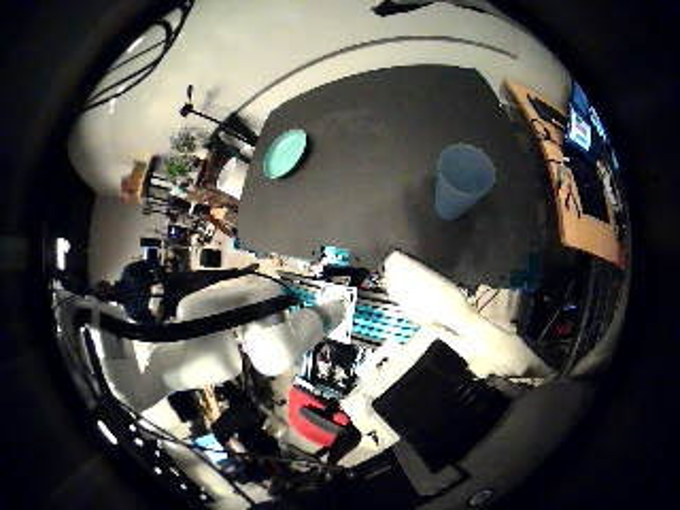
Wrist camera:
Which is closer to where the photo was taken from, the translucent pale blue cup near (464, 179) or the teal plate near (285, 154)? The translucent pale blue cup is closer.
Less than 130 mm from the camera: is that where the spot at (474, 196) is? no
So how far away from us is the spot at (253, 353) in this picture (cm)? The spot at (253, 353) sits about 23.1 cm away.
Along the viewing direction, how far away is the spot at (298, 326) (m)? Looks like 0.296 m.
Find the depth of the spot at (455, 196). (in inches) Around 8.1 in.
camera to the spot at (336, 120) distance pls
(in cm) Roughly 54.0 cm.
